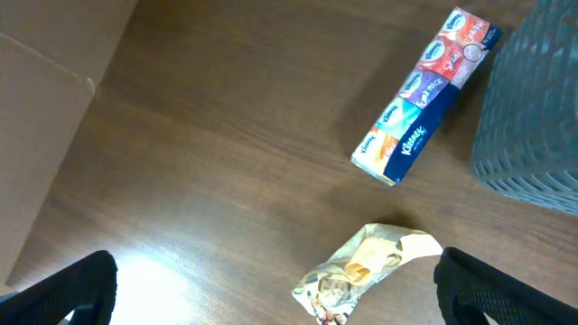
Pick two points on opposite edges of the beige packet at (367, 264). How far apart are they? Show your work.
Real size ≈ 17.3 cm
Edges: (306, 309), (415, 230)
Size in the image = √((415 − 306)² + (309 − 230)²) = 135 px
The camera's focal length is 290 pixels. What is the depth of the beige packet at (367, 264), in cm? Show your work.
Distance from the camera = focal length × real size / size in the image = 290 × 17.3 / 135 = 37.2 cm
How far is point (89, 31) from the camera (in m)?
0.522
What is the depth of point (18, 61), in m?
0.441
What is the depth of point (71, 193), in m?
0.530
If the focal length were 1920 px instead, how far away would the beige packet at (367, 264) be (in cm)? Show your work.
Distance from the camera = focal length × real size / size in the image = 1920 × 17.3 / 135 = 246.0 cm
